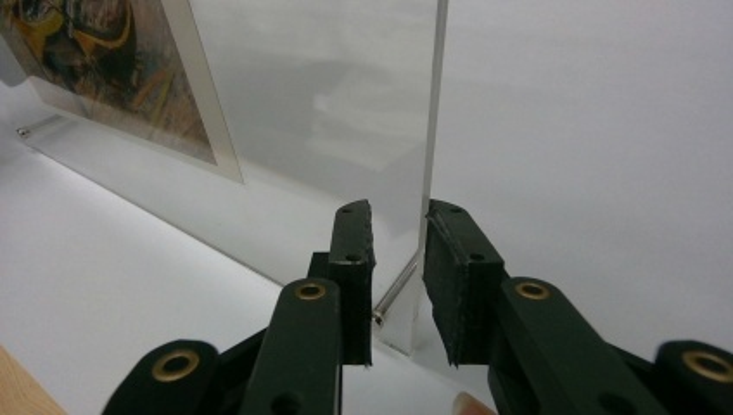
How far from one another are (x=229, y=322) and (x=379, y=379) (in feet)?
0.225

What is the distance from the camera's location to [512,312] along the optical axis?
0.067m

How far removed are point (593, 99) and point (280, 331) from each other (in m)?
0.227

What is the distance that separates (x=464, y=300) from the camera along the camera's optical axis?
0.078 meters

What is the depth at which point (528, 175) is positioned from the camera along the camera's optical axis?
0.187 meters

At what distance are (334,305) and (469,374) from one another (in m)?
0.087

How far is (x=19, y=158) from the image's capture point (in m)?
0.271

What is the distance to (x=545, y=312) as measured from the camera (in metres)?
0.065

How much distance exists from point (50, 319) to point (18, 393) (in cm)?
3.3

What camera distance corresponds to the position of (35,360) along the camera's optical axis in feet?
0.528

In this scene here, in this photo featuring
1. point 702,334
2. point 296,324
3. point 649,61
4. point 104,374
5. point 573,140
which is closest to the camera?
point 296,324

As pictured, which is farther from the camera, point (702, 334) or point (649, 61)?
point (649, 61)

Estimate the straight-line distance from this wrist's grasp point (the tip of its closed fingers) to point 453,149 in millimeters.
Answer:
109

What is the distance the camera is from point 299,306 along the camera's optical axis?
0.219 ft

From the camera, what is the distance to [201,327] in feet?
0.522

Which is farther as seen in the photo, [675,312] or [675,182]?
[675,182]

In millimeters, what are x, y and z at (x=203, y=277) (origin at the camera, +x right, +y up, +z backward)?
(-77, -33, -177)

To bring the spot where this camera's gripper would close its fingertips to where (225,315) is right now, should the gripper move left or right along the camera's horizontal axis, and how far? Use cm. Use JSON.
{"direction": "left", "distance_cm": 6.9}

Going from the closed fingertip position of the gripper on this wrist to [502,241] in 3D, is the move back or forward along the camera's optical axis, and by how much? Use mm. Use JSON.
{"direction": "forward", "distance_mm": 53}

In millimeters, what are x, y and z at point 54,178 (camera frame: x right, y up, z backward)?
(-207, 19, -248)

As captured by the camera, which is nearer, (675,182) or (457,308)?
(457,308)

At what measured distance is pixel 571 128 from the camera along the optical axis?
0.665 feet

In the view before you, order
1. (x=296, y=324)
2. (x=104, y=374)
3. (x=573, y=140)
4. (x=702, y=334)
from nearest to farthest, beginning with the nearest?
(x=296, y=324) → (x=702, y=334) → (x=104, y=374) → (x=573, y=140)

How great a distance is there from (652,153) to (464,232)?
6.15 inches

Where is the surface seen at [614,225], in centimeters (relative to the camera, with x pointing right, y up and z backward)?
(10.7, -0.8, -16.1)

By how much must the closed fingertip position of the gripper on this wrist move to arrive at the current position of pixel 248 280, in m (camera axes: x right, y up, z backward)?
(-0.063, -0.027, -0.059)
